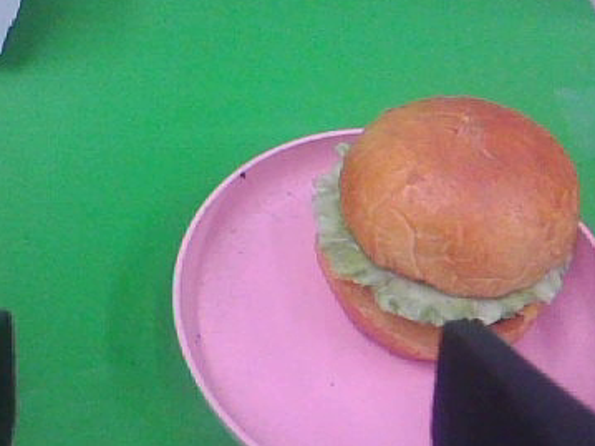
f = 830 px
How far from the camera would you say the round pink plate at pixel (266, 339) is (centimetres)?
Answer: roughly 39.6 cm
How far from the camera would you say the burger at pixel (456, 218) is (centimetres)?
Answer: roughly 33.9 cm
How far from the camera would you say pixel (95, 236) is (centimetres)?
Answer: roughly 43.4 cm
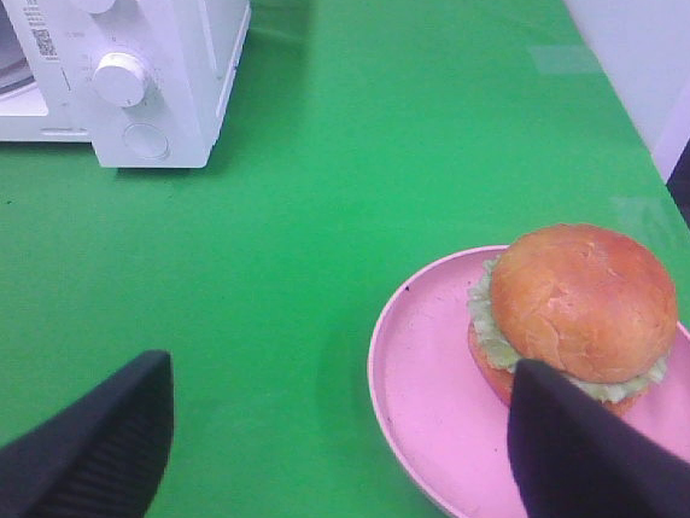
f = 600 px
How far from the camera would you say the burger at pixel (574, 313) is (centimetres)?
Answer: roughly 31.8 cm
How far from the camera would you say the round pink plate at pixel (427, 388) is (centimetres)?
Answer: roughly 38.9 cm
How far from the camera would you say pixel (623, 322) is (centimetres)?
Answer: roughly 31.4 cm
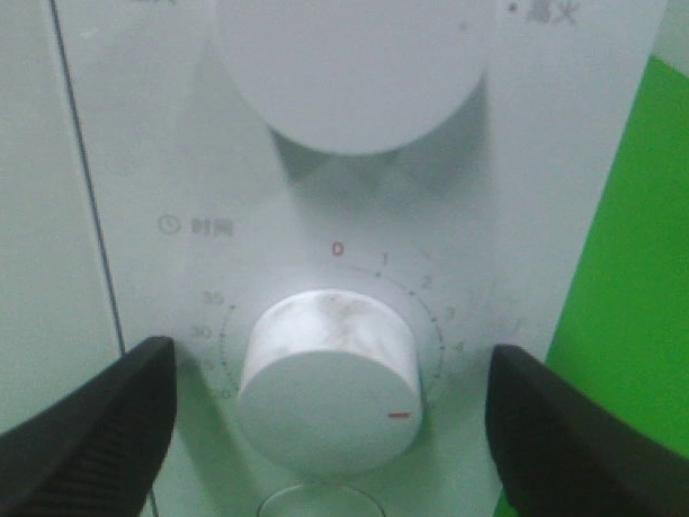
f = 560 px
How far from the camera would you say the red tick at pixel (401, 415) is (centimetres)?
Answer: roughly 11.4 cm
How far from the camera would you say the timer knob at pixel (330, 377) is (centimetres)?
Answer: roughly 10.8 cm
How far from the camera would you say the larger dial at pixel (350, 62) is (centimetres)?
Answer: roughly 7.6 cm
